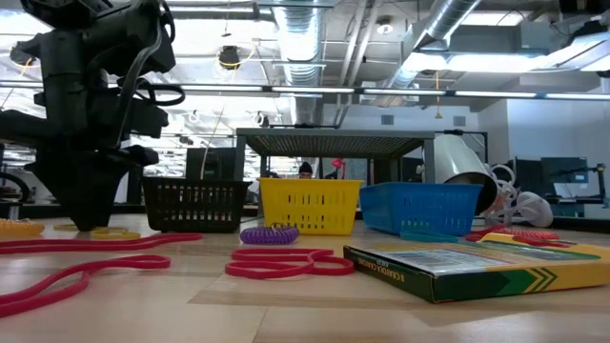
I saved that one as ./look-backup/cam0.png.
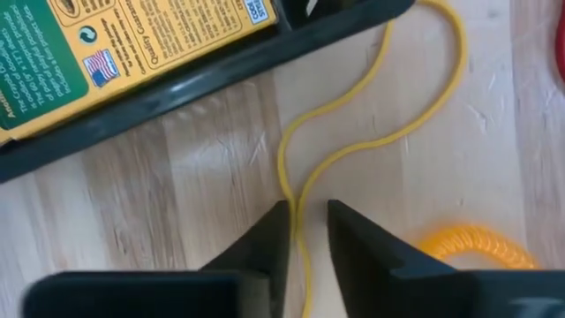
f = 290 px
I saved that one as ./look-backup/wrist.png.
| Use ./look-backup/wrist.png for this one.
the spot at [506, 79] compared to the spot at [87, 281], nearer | the spot at [87, 281] |
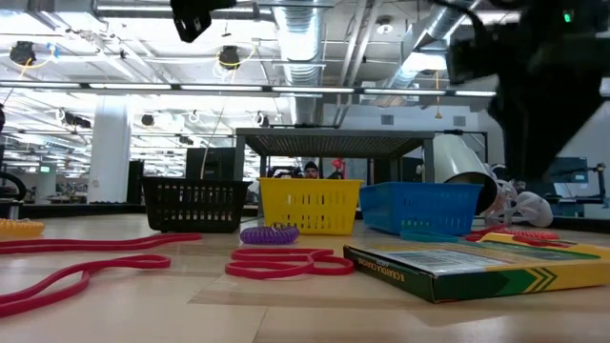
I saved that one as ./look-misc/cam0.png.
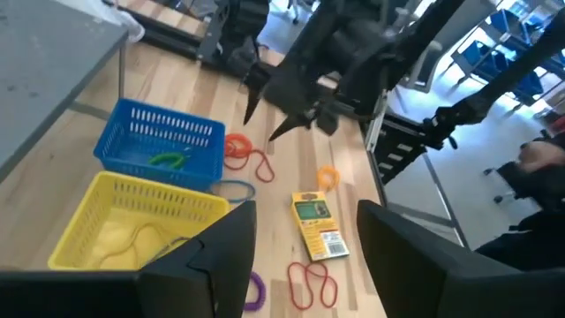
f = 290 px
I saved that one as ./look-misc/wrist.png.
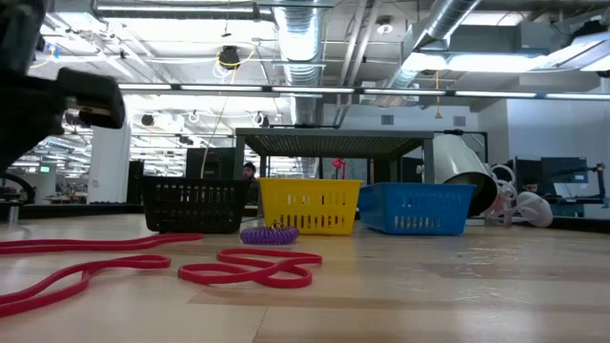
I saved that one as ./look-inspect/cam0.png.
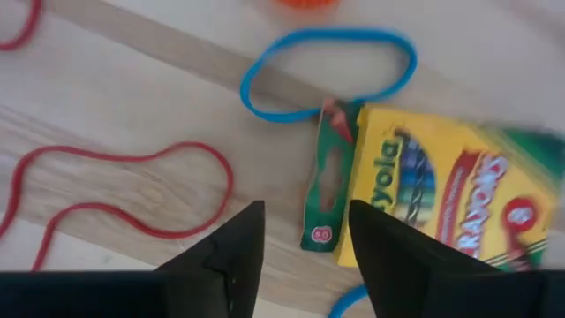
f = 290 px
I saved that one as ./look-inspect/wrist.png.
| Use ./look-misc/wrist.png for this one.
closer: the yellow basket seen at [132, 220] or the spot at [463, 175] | the yellow basket seen at [132, 220] |
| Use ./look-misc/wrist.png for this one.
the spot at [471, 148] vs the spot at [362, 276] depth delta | 110.2 in |
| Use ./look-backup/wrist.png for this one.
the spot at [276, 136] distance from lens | 4.0 in |
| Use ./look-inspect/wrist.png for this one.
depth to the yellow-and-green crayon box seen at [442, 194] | 4.9 in |
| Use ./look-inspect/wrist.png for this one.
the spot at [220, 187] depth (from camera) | 5.2 in |
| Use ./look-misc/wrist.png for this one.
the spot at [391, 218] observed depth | 3.4 in |
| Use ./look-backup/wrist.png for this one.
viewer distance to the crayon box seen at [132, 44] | 3.3 in |
